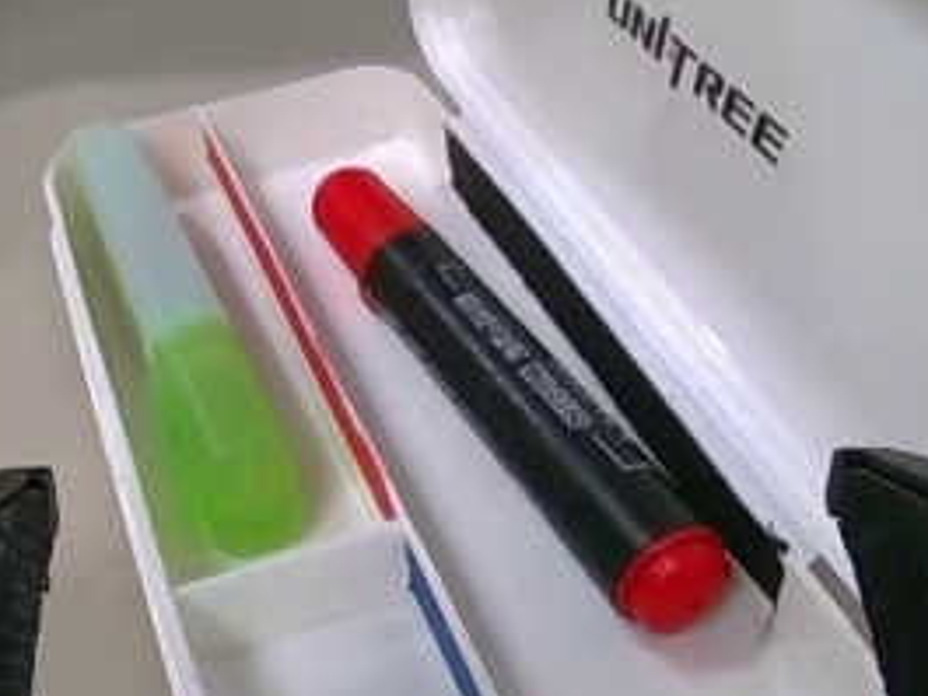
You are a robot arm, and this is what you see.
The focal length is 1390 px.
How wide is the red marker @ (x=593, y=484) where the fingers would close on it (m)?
Approximately 0.016 m.

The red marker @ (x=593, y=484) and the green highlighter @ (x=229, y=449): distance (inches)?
I'd say 2.2 in.

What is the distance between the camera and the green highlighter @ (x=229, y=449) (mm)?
Roughly 216 mm.

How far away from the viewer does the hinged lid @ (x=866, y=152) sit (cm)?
Maybe 16.6 cm.

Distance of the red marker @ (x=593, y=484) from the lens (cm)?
20.6 cm or so.

